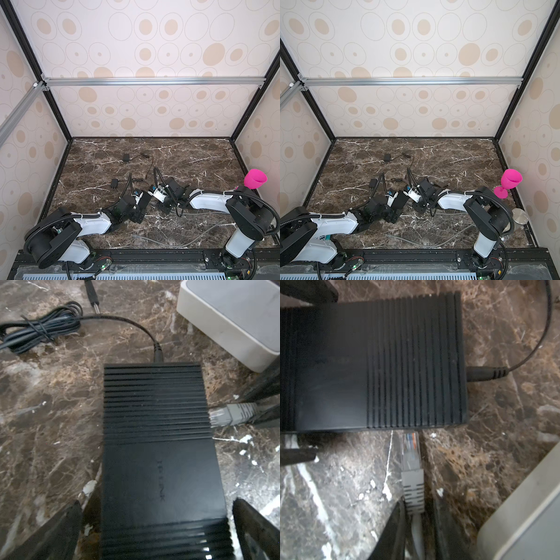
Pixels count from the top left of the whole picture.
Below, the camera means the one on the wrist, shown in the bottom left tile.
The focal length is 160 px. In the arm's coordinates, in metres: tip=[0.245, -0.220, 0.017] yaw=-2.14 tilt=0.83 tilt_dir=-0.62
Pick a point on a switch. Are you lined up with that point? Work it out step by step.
Switch: pixel (160, 450)
Where the gripper would land if lowered vertically: (155, 510)
Gap right in the image ≈ 0.003 m
Gap up in the image ≈ 0.031 m
Image right, in the arm's axes = (cos(yaw), sin(yaw)) = (cos(-2.14), sin(-2.14)) = (-0.539, -0.842)
Image up, in the arm's axes = (-sin(yaw), cos(yaw)) = (0.842, -0.539)
Move = gap right * image right + gap up * image up = 0.003 * (-0.539, -0.842) + 0.031 * (0.842, -0.539) = (0.024, -0.019) m
Goal = tip + move = (0.245, -0.220) + (0.024, -0.019) = (0.269, -0.239) m
Distance to move = sqrt(0.024^2 + (-0.019)^2) = 0.031 m
Lined up (within 0.02 m)? 0.031 >= 0.02, so no
